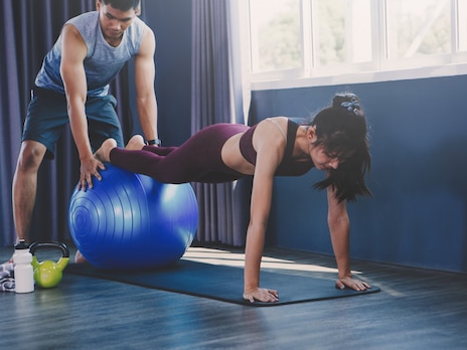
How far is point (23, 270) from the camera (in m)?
3.488
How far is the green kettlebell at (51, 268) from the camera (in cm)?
355.7
